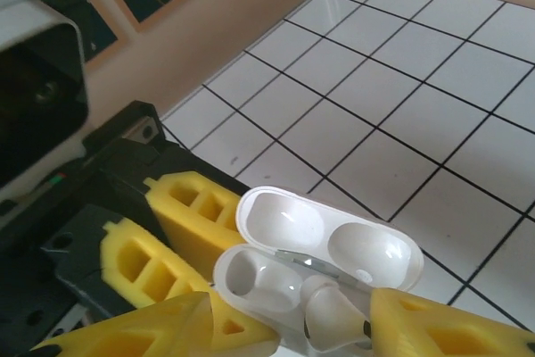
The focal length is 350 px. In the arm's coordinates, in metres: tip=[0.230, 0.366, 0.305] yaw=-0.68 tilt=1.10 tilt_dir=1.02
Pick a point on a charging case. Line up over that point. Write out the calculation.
Charging case: at (301, 237)
Where the gripper would land: (300, 319)
Offset right in the picture ≈ 0.003 m
Offset up in the picture ≈ 0.024 m
Picture right, in the arm's axes = (cos(yaw), sin(yaw)) = (cos(-0.68), sin(-0.68)) = (0.778, -0.629)
Picture up, in the arm's axes = (-sin(yaw), cos(yaw)) = (0.629, 0.778)
Move = offset right * picture right + offset up * picture up = 0.003 * (0.778, -0.629) + 0.024 * (0.629, 0.778) = (0.017, 0.017) m
Target = tip + move = (0.230, 0.366) + (0.017, 0.017) = (0.247, 0.383) m
Length of the move = sqrt(0.017^2 + 0.017^2) = 0.024 m
Lined up to begin with (within 0.02 m)? 0.024 >= 0.02, so no
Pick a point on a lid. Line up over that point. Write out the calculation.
Lid: at (277, 219)
Where the gripper would land: (300, 319)
Offset right in the picture ≈ -0.005 m
Offset up in the picture ≈ 0.030 m
Picture right, in the arm's axes = (cos(yaw), sin(yaw)) = (cos(-0.68), sin(-0.68)) = (0.778, -0.629)
Picture up, in the arm's axes = (-sin(yaw), cos(yaw)) = (0.629, 0.778)
Move = offset right * picture right + offset up * picture up = -0.005 * (0.778, -0.629) + 0.030 * (0.629, 0.778) = (0.015, 0.026) m
Target = tip + move = (0.230, 0.366) + (0.015, 0.026) = (0.245, 0.392) m
Length of the move = sqrt(0.015^2 + 0.026^2) = 0.030 m
Lined up to begin with (within 0.02 m)? 0.030 >= 0.02, so no
